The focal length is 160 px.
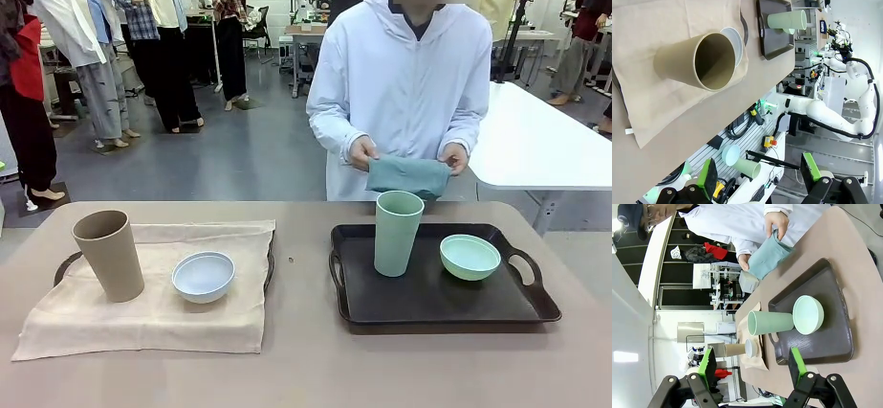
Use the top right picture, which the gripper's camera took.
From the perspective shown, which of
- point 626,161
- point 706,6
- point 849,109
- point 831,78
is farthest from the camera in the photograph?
point 849,109

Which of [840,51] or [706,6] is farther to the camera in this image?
[840,51]

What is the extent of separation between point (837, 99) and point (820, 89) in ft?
1.15

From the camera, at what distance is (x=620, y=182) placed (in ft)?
0.78

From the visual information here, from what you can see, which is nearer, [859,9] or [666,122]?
[666,122]

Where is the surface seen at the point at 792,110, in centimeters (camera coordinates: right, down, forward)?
(28.2, 5.1, 97.7)

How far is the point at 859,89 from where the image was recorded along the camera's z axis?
405.1 cm

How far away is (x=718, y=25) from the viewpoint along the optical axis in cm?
41.2

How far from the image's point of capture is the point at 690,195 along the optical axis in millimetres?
85

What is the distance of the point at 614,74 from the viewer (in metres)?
0.20

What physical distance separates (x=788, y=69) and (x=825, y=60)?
1.47 m

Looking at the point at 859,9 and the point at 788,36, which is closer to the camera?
the point at 788,36

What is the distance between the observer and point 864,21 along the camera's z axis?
329.0 centimetres

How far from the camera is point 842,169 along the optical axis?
3.09 meters

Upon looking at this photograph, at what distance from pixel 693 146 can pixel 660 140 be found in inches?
4.47

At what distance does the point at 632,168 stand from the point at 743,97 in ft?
1.44

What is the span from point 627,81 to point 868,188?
14.187 feet

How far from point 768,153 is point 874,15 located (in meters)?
4.87

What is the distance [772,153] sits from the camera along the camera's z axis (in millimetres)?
1184

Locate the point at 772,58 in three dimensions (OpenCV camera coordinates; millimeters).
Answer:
(111, -194, 686)

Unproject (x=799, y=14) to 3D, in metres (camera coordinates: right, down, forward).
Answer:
(0.206, -0.346, 0.544)

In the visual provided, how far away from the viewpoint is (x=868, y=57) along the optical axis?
3655 millimetres

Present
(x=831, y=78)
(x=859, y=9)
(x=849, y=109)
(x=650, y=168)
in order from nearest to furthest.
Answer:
1. (x=650, y=168)
2. (x=831, y=78)
3. (x=859, y=9)
4. (x=849, y=109)
